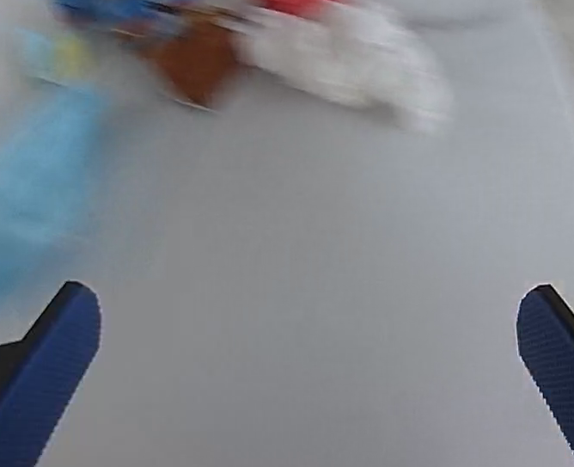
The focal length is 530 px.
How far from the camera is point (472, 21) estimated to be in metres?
0.310

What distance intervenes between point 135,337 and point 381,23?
8.88 inches

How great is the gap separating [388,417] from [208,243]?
0.122 metres

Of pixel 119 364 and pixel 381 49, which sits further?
pixel 381 49

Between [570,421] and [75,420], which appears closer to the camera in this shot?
[570,421]

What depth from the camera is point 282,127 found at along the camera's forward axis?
29.0cm

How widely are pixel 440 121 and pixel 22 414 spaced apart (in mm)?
261

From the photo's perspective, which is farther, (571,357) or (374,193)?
(374,193)

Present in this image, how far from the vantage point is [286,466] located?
0.734ft

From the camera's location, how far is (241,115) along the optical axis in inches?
11.60

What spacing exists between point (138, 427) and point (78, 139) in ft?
0.501

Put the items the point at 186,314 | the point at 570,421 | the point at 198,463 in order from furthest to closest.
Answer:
1. the point at 186,314
2. the point at 198,463
3. the point at 570,421

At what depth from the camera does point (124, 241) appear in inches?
10.65

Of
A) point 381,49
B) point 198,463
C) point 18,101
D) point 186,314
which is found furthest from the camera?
point 18,101

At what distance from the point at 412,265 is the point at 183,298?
0.113 metres

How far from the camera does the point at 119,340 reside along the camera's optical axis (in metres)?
0.251

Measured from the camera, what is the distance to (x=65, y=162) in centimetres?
25.9

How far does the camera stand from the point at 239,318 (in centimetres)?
25.2

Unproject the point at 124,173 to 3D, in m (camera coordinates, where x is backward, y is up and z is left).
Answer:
(-0.286, 0.032, 0.091)

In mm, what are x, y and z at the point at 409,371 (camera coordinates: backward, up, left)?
(-236, -65, -56)

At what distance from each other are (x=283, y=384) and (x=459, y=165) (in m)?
0.146

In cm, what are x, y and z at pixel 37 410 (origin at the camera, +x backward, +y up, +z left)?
(-8.5, -3.3, 4.5)

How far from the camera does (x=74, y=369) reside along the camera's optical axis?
100 mm
